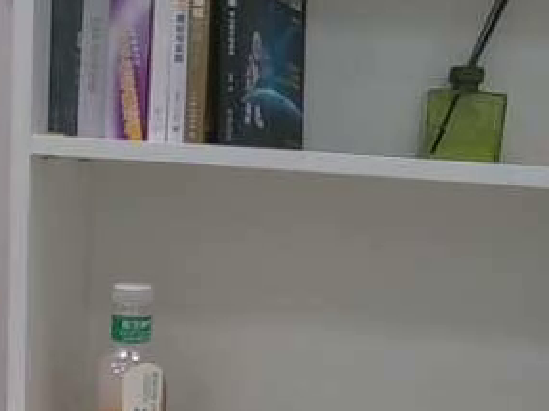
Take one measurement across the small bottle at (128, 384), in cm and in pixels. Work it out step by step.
Real size ~ 6.2 cm
Opposite edges: (98, 384), (163, 384)
Apparent size = 163 - 98 = 65 px
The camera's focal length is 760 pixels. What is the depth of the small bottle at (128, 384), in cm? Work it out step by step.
Distance = focal length * real size / apparent size = 760 * 6.2 / 65 = 72.5 cm
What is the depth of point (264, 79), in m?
0.763
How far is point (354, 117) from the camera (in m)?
0.879
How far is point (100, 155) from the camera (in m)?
0.580
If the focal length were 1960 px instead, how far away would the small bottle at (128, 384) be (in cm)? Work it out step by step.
Distance = focal length * real size / apparent size = 1960 * 6.2 / 65 = 187.0 cm
